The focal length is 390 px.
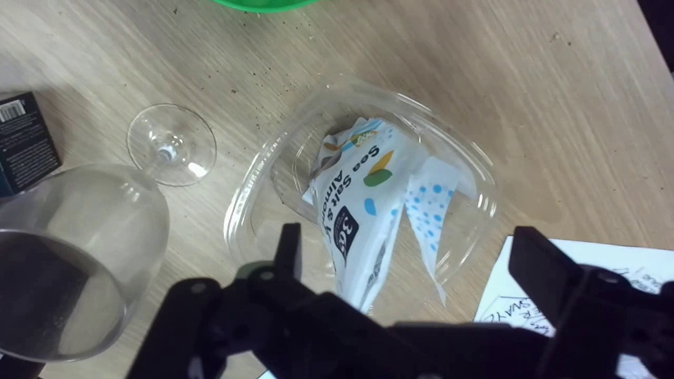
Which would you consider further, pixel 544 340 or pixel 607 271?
pixel 607 271

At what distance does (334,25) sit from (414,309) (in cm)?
32.6

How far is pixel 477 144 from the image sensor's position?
1.226 ft

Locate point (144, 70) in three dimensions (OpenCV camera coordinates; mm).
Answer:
(-163, -102, 325)

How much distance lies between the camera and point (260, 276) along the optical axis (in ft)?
0.371

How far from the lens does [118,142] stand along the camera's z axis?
34.8 centimetres

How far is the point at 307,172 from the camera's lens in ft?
1.227

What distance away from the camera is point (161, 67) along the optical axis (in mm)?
325

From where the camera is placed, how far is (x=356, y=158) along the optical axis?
0.820 ft

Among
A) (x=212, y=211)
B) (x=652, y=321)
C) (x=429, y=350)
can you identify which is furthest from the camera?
(x=212, y=211)

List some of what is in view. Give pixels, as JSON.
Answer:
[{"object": "clear plastic container", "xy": [243, 195]}]

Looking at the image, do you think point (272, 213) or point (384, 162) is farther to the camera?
point (272, 213)

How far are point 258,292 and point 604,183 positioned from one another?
420 mm

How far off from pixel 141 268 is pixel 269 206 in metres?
0.198

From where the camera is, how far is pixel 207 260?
40.8 centimetres

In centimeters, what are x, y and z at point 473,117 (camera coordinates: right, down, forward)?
(12.7, -6.9, 36.2)

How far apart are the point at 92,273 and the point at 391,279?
0.312 metres

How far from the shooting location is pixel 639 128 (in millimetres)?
379
